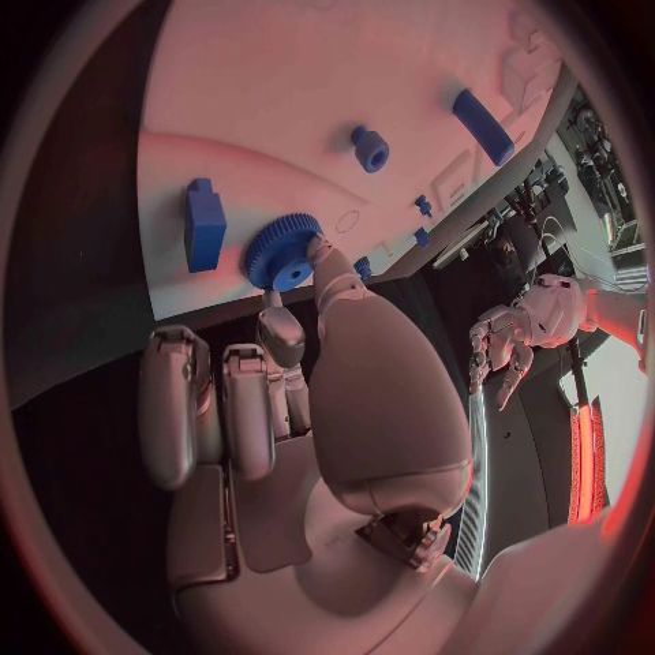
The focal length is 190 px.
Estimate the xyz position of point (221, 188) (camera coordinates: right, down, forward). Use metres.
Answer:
(-0.047, -0.052, 0.071)

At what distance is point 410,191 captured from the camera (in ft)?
0.502

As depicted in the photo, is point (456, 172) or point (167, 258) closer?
point (167, 258)

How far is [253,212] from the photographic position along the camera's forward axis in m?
0.094

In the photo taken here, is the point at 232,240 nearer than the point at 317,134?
No

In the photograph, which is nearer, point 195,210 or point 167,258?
point 195,210

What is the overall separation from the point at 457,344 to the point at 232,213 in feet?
9.391

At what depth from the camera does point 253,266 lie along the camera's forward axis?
0.115 m

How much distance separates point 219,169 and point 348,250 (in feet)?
0.533

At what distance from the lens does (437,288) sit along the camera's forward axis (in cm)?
214.2

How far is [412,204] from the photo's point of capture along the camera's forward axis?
0.588ft

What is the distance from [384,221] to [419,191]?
4.8 centimetres

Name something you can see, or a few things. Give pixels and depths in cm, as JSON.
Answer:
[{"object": "blue gear", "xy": [283, 251], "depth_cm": 11.8}]

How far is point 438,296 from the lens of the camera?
2.163 meters

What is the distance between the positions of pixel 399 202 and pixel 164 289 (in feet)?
0.697

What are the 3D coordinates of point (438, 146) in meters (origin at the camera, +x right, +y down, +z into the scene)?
(0.094, -0.117, 0.105)

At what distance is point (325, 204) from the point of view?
120mm

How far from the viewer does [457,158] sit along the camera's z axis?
0.433 feet
